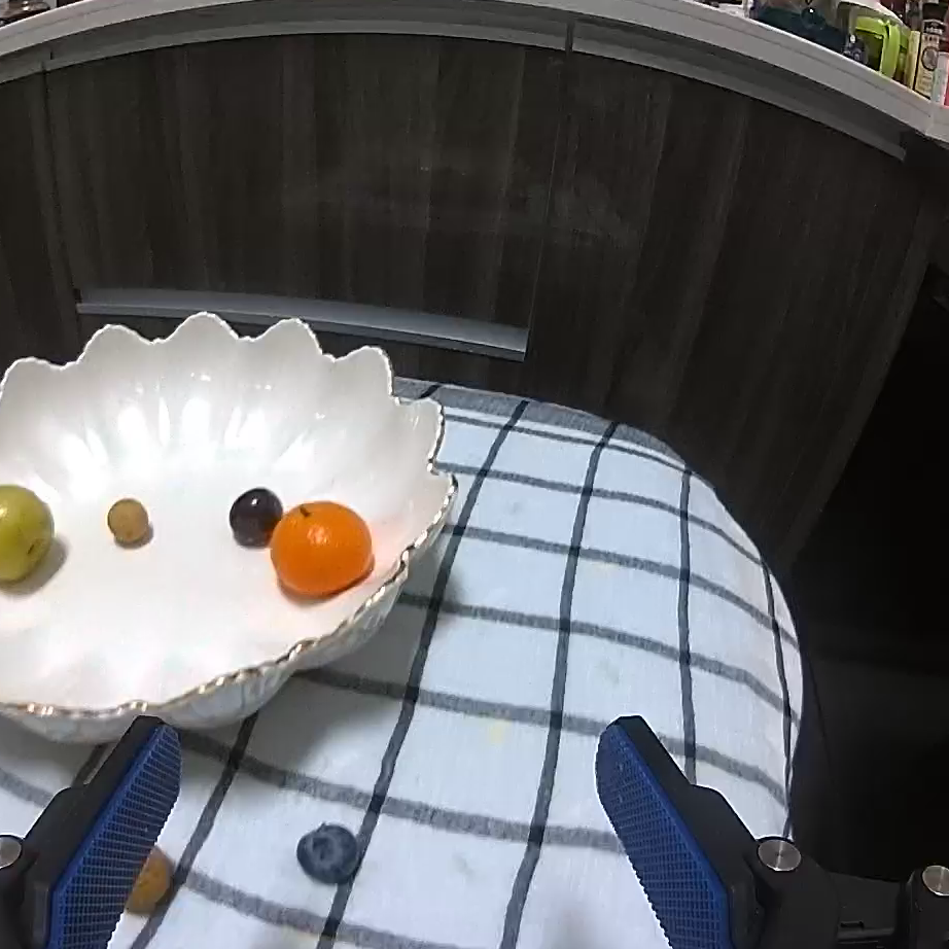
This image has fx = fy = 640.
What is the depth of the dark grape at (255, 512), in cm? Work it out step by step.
Physical span ≈ 3.2 cm
Edge pixels: (239, 545), (268, 489)
Span in the image = √((268 − 239)² + (545 − 489)²) = 63 px
Depth = focal length × physical span ÷ span in the image = 640 × 3.2 ÷ 63 = 32.5 cm
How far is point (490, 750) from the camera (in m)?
0.24
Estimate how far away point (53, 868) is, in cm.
6.7
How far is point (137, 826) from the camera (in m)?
0.09
